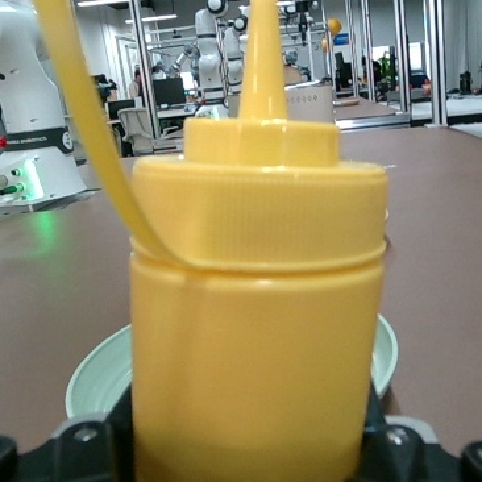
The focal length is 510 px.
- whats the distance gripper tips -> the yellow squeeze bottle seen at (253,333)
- Around 8.3 cm, I'd say.
